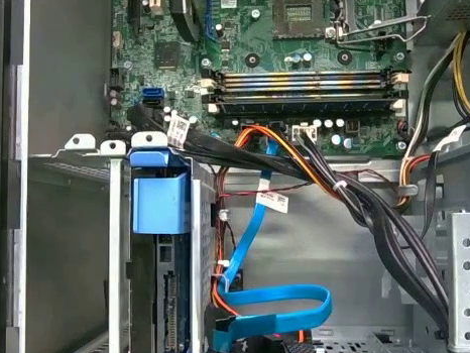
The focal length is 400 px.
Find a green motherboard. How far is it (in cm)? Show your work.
Location: (261, 52)
Edge pixels: (112, 50), (409, 59)
Span in pixels = √((409 − 112)² + (59 − 50)²) = 297 px
Real span ≈ 24.4 cm
Depth = focal length × real span / span in pixels = 400 × 24.4 / 297 = 32.9 cm
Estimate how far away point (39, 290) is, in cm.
22.6
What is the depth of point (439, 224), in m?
0.26
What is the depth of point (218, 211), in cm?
26.6
